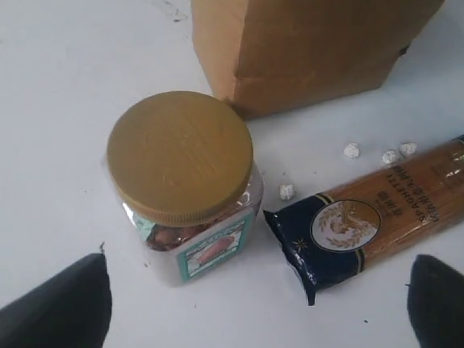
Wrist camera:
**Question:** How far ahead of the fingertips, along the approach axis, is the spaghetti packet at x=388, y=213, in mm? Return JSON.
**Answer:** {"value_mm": 264}

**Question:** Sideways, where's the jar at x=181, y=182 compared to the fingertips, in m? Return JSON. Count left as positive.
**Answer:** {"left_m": 0.049}

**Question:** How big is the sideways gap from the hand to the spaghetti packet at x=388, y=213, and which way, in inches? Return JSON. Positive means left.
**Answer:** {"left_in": -5.2}

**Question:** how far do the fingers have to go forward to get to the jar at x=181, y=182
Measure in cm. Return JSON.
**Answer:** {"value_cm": 13.1}

